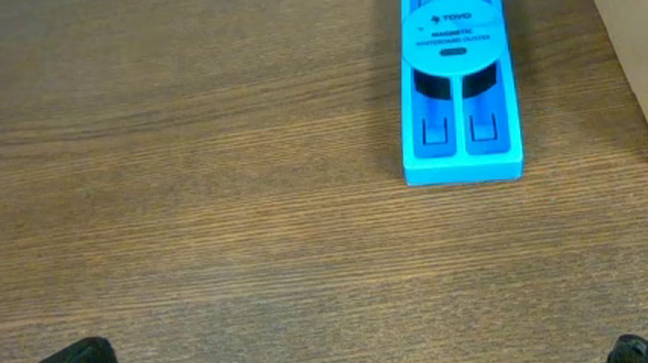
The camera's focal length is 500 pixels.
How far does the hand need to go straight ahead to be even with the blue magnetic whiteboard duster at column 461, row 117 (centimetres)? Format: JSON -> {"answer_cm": 14.3}
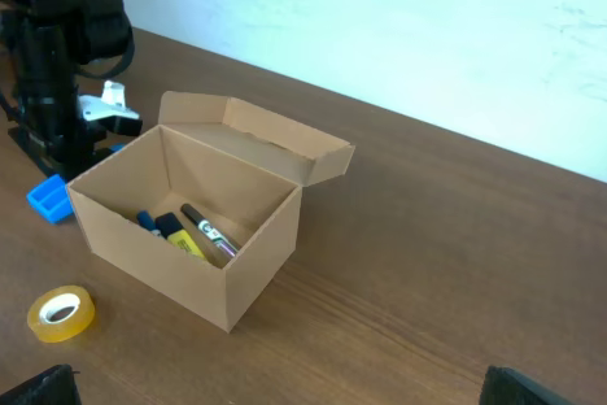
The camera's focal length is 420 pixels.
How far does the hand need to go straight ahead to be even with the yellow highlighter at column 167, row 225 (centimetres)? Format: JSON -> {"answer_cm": 38.2}
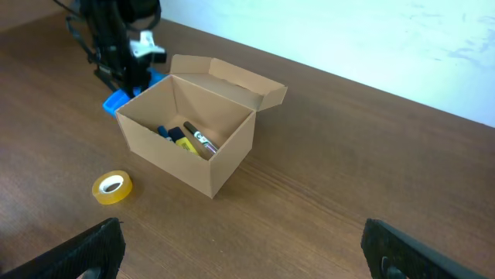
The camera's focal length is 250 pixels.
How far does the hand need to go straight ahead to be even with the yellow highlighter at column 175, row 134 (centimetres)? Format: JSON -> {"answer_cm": 38.4}
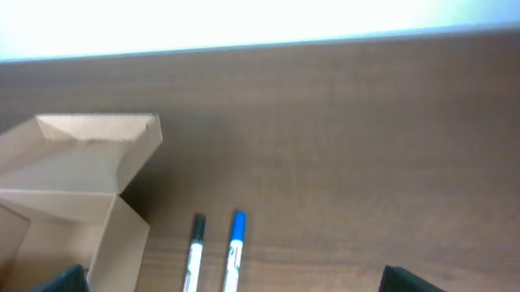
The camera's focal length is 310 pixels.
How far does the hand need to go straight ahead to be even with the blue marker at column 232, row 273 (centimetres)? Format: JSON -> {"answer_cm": 20.7}
